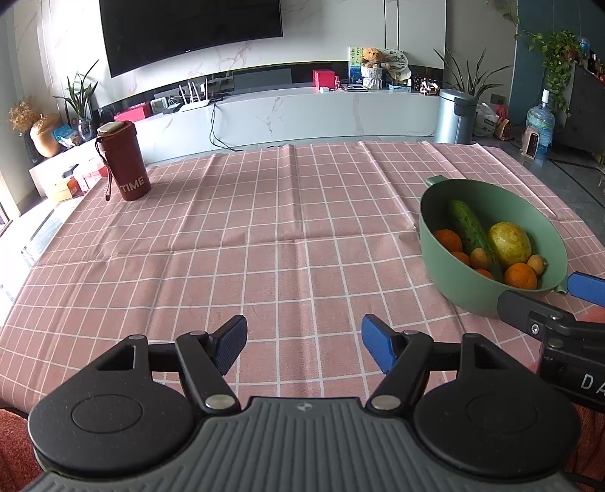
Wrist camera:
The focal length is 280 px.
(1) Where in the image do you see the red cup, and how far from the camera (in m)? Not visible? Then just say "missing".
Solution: (124, 161), 0.45 m
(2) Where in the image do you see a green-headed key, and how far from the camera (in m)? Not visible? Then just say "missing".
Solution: missing
